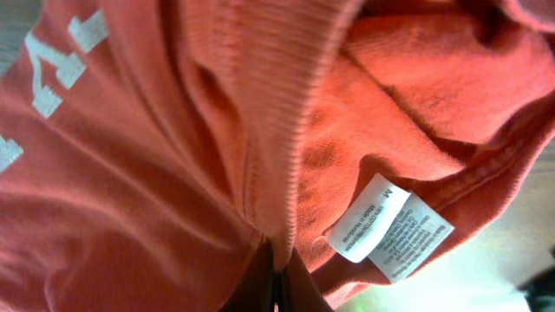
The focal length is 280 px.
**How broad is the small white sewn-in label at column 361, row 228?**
16 mm.

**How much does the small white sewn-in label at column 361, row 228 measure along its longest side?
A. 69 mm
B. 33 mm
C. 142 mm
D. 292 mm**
B

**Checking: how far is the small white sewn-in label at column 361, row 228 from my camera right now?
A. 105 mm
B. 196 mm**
A

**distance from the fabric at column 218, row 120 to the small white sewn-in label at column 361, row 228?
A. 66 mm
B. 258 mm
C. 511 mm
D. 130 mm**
A

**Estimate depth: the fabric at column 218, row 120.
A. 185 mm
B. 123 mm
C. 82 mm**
C

